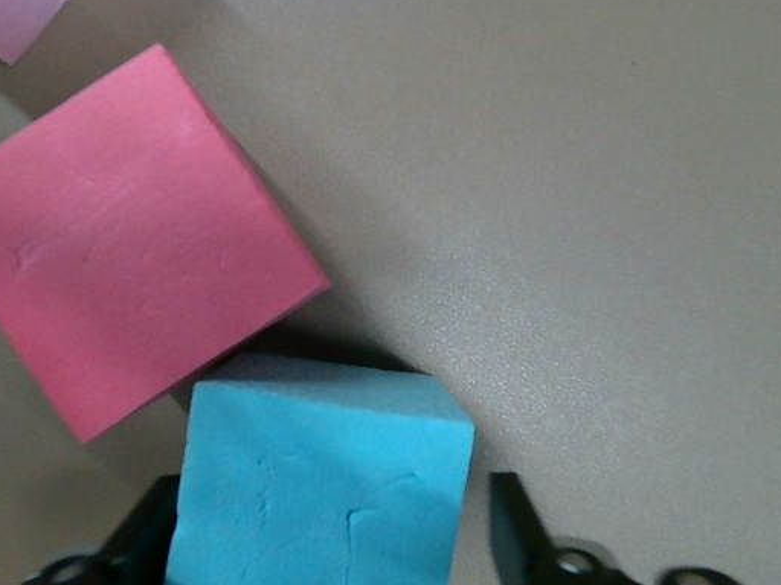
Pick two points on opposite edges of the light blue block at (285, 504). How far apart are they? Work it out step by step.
Real size ≈ 5.6 cm
Opposite edges: (180, 488), (455, 530)
Size in the image = sqrt((455 - 180)^2 + (530 - 488)^2) = 278 px
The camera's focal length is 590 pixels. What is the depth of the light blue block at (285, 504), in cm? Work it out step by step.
Distance from the camera = focal length * real size / size in the image = 590 * 5.6 / 278 = 11.9 cm
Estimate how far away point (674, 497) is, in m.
0.183
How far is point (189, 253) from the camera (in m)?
0.116
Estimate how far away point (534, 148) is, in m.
0.183
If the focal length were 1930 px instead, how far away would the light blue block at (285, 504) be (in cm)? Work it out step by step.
Distance from the camera = focal length * real size / size in the image = 1930 * 5.6 / 278 = 38.9 cm
